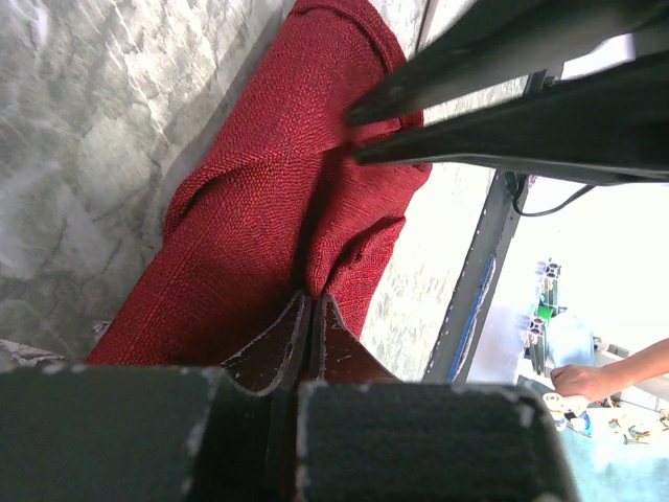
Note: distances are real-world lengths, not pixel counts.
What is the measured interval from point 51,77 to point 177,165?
0.034 metres

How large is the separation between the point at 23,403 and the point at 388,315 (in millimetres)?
218

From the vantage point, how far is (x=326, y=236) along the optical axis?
0.135m

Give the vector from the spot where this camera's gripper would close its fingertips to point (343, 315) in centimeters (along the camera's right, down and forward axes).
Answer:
(1.0, 0.7, 1.6)

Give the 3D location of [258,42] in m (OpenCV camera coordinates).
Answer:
(-0.023, -0.065, 0.125)

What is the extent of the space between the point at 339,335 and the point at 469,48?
71 mm

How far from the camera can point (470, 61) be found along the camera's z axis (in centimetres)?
9.0

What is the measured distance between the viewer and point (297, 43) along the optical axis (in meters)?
0.115

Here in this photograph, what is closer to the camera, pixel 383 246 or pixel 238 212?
pixel 238 212

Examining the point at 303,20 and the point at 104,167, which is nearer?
the point at 104,167

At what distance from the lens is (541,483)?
29mm

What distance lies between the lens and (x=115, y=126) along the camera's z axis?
0.314ft

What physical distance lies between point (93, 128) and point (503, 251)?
16.33 inches

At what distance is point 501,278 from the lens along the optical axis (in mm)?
470

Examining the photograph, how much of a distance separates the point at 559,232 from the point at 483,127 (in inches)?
35.70

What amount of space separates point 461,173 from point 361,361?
0.243m

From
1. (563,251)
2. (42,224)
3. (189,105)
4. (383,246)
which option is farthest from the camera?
(563,251)

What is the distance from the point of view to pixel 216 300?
0.373 ft

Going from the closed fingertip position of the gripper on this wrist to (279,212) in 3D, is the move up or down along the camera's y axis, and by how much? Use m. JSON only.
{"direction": "up", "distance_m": 0.030}

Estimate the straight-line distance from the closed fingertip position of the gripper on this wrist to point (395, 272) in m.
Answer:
0.098

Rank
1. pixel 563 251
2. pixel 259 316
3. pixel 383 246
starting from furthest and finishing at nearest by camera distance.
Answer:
pixel 563 251
pixel 383 246
pixel 259 316

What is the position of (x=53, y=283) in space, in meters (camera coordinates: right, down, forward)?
(-0.063, 0.007, 0.092)

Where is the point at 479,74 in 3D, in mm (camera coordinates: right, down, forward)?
(36, -44, 101)

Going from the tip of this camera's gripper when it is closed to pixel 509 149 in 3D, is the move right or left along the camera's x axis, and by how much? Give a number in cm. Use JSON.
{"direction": "right", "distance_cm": 4.3}

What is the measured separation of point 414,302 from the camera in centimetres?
27.2

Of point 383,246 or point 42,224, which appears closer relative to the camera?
point 42,224

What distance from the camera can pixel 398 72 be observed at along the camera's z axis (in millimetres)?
103
